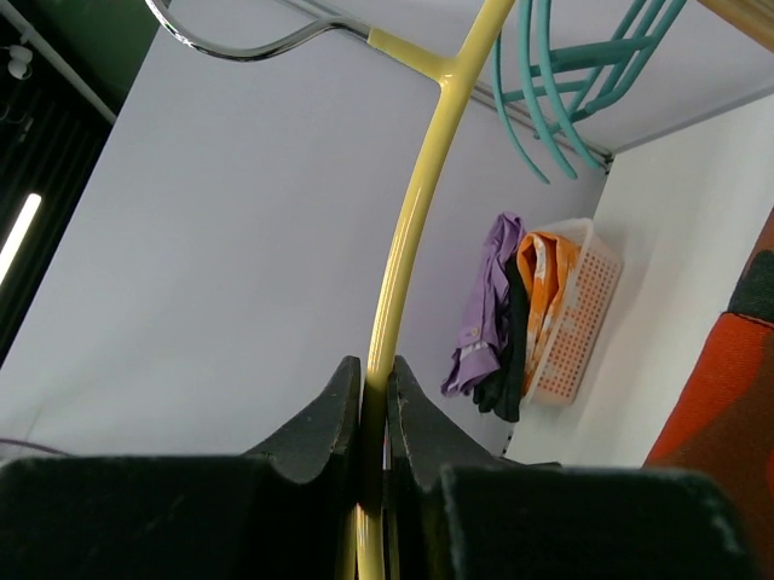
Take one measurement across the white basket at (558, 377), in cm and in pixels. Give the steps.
Actual size ≈ 31.3 cm
Edge pixels: (566, 403), (583, 219)
Size in pixels = √((583 − 566)² + (403 − 219)²) = 185 px
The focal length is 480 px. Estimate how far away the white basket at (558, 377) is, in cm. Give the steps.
Depth = focal length × actual size ÷ size in pixels = 480 × 31.3 ÷ 185 = 81.2 cm
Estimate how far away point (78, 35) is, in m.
2.026
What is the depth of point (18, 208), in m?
2.495
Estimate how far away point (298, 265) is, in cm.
93.1
